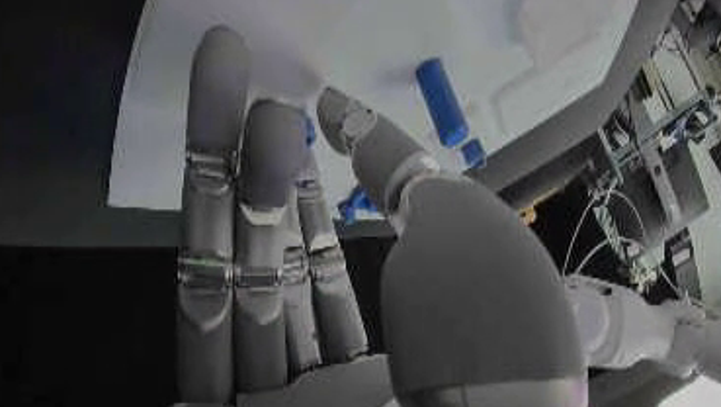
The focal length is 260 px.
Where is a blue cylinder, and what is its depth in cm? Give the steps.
Location: (440, 98)
Endpoints: (427, 62), (457, 143)
Apparent span = √((457 − 427)² + (143 − 62)²) = 86 px
Actual span ≈ 4.0 cm
Distance = focal length × actual span / apparent span = 260 × 4.0 / 86 = 12.1 cm
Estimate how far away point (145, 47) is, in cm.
7.2
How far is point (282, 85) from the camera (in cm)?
12.6
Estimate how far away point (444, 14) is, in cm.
12.2
